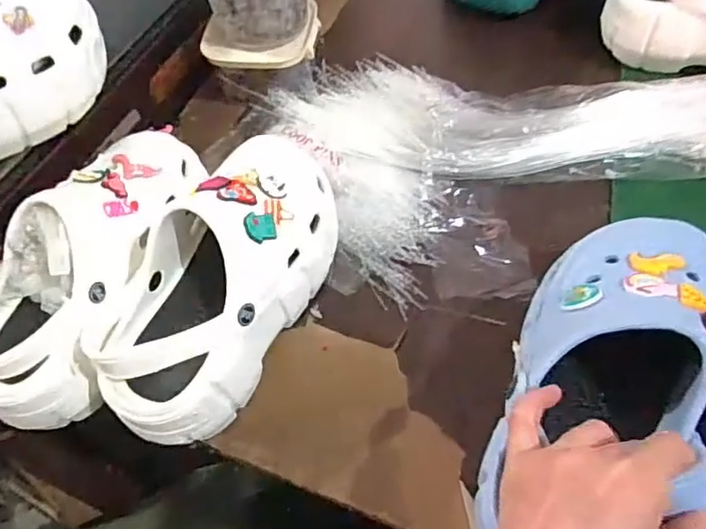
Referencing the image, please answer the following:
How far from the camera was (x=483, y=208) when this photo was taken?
529 mm

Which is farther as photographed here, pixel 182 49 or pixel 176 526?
pixel 176 526

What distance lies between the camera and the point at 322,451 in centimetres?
42.7

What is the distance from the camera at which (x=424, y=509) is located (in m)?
0.40

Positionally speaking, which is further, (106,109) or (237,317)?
(106,109)

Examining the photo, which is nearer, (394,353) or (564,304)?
(564,304)

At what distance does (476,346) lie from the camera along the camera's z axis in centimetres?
46.5

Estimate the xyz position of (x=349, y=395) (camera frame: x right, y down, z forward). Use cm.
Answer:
(-0.2, 9.8, 44.8)

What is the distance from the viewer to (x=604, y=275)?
387 millimetres

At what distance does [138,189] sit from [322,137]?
18.4cm

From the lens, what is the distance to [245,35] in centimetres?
58.0

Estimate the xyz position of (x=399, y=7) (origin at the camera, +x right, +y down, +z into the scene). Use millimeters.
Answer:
(54, -304, 708)

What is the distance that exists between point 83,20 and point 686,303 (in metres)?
0.47

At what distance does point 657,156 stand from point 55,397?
52.7cm

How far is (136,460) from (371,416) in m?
0.49

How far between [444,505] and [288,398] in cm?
13.5

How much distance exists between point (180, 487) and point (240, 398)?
1.266 ft

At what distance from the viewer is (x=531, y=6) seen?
0.67m

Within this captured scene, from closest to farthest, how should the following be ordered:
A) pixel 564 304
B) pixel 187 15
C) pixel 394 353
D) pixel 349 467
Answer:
pixel 564 304 < pixel 349 467 < pixel 394 353 < pixel 187 15

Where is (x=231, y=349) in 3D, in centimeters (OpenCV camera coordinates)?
(-8.1, 5.7, 39.6)

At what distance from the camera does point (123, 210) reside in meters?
0.44

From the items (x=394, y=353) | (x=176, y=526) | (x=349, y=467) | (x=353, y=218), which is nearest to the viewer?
(x=349, y=467)

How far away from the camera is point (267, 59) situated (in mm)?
591
